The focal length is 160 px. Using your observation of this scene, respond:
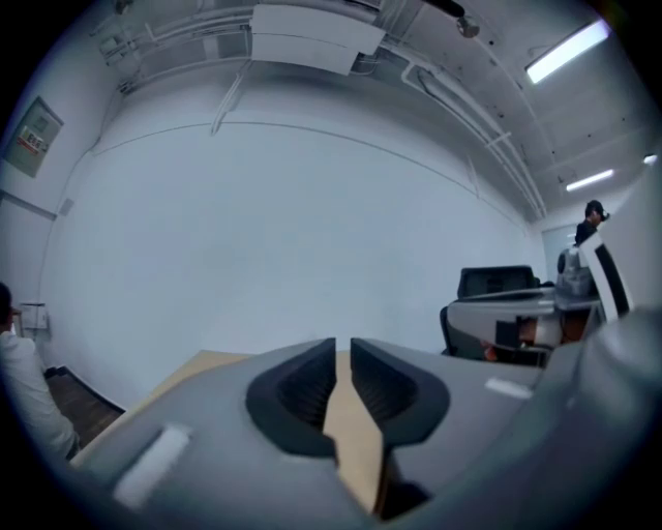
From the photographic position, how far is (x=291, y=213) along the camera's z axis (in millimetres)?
819

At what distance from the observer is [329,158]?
95.3 cm

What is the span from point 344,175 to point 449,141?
6.506ft

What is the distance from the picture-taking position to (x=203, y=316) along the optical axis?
610mm

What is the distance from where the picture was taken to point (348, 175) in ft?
3.182

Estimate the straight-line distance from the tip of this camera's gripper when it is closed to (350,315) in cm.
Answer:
74.7

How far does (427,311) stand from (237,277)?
1.198 m

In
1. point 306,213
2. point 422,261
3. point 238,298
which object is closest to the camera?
point 238,298

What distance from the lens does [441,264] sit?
1.093 meters

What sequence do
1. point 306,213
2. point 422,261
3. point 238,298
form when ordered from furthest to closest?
point 422,261
point 306,213
point 238,298

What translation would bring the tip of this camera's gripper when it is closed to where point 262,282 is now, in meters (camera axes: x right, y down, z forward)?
(-0.364, 0.035, 0.612)

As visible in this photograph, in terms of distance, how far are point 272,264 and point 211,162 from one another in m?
0.801

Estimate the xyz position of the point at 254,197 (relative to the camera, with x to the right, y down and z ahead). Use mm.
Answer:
(-447, -374, 778)

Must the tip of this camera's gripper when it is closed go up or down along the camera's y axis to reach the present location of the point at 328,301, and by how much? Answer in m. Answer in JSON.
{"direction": "down", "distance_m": 0.143}

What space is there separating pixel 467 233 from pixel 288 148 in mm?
1748

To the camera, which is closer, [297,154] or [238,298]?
[238,298]

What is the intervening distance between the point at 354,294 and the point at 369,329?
22.5cm

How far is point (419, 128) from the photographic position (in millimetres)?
1370

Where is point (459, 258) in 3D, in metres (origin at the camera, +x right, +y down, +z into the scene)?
(1.115, -0.052, 1.181)

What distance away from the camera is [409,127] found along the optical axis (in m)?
1.312

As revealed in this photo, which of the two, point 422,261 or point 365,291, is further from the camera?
point 422,261

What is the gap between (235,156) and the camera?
778 mm

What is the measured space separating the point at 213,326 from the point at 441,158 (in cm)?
245.5

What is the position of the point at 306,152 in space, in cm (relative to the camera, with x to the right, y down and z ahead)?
(-19.1, -75.2, 91.5)

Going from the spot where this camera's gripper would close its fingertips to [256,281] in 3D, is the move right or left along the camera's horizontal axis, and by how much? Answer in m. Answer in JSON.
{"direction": "left", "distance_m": 0.394}

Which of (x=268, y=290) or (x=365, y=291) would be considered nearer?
(x=268, y=290)

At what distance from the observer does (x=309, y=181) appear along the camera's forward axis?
88.4 cm
